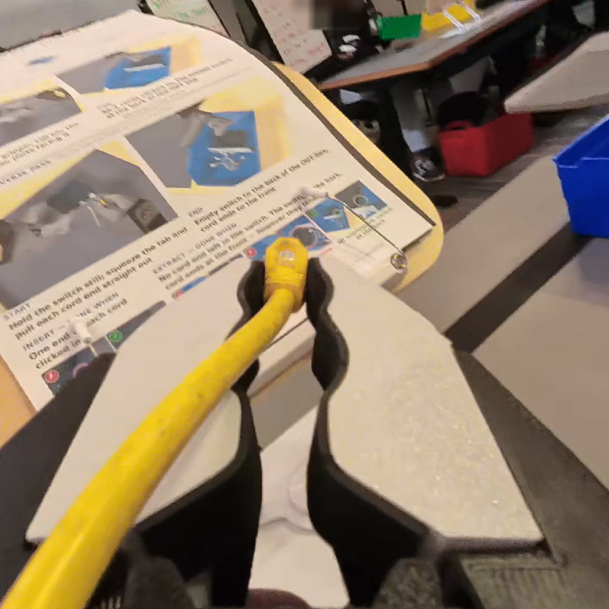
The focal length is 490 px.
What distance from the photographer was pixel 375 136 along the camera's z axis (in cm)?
400.5

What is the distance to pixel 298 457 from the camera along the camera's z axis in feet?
1.481

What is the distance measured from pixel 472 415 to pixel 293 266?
0.060 m

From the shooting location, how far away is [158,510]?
65 millimetres

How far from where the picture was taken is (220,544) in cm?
7.2

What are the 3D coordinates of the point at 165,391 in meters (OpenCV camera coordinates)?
(-0.024, 0.015, 0.084)

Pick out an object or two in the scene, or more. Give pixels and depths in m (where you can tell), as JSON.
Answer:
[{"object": "yellow ethernet cord", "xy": [105, 514]}, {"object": "printed instruction sheet", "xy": [145, 176], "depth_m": 0.345}]

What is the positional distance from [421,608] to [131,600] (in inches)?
1.29

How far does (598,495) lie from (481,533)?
1.9 centimetres

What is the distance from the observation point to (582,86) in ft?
0.475

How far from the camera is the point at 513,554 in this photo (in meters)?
0.062

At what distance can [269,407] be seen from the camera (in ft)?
1.760

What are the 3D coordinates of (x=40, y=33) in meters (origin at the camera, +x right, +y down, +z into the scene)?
(-2.044, -2.088, 3.751)

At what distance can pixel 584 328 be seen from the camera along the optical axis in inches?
18.78

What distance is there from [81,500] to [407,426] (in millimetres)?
48
